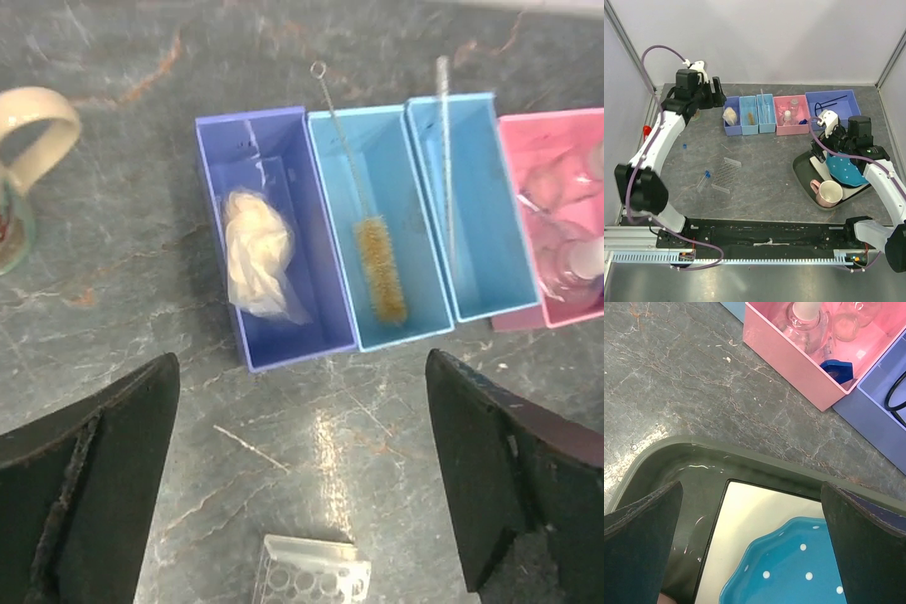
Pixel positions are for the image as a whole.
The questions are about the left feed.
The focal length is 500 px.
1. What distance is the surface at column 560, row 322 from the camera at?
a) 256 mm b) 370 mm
b) 370 mm
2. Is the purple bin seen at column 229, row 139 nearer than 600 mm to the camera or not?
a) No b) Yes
b) Yes
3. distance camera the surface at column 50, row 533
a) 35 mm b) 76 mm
b) 76 mm
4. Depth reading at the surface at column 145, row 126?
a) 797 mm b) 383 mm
b) 383 mm
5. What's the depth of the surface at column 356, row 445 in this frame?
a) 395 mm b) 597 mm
a) 395 mm
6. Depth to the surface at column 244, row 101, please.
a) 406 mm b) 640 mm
a) 406 mm
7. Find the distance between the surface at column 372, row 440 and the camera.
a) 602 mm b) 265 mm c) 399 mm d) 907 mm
c) 399 mm
